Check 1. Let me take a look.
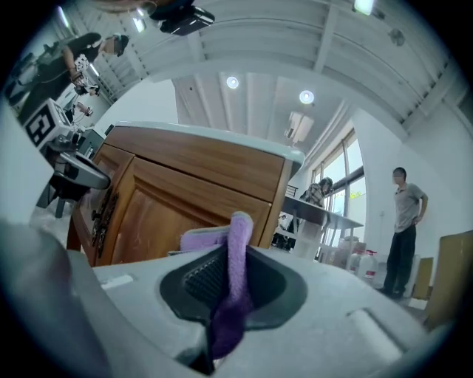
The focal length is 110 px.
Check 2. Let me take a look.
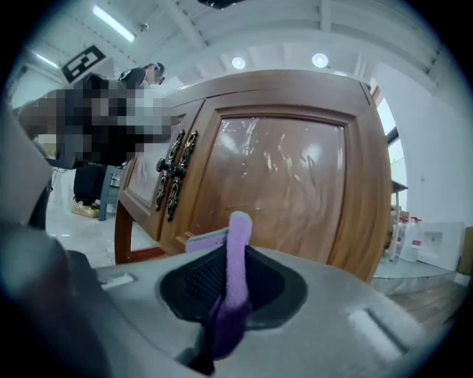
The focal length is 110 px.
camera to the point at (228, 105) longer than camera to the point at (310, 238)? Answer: Yes
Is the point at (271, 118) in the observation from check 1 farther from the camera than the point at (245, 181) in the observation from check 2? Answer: Yes
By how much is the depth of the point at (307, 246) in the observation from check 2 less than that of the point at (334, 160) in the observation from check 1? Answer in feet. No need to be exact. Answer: 12
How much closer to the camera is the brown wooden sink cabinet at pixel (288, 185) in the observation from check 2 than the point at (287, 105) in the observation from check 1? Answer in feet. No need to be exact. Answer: 13
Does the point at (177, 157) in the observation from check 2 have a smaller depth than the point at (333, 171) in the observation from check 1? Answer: Yes
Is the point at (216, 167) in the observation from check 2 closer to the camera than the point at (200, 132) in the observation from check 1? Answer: Yes
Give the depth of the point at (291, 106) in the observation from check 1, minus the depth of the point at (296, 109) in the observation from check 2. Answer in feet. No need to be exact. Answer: 13
